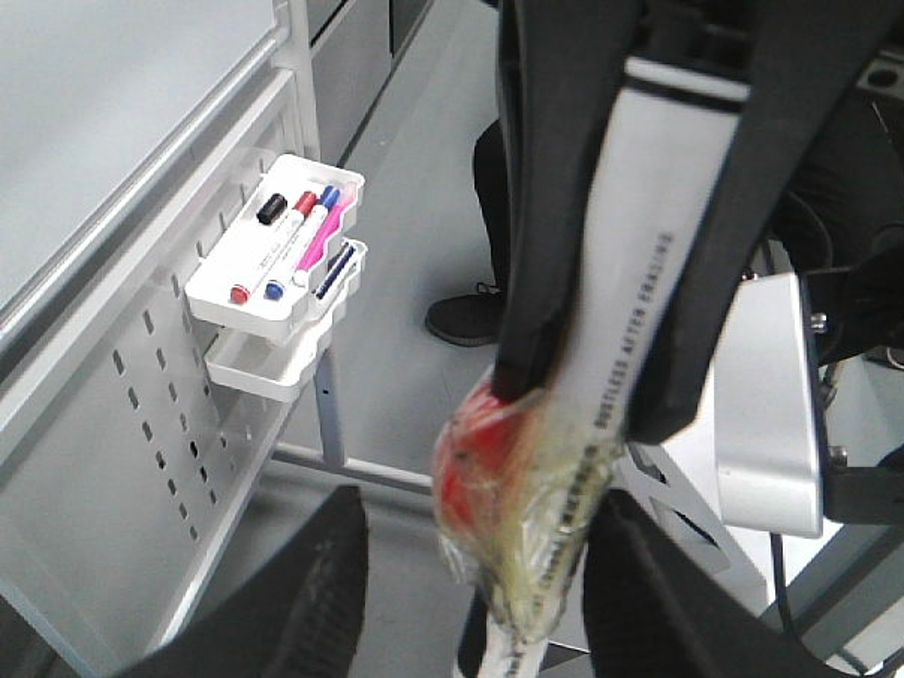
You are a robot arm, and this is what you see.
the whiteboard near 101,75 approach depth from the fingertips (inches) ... 13.8
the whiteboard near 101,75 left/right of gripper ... left
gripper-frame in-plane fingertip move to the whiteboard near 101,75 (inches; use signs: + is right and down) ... -8.2, -2.3
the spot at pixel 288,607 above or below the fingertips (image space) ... below
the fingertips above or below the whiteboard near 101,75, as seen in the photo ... below
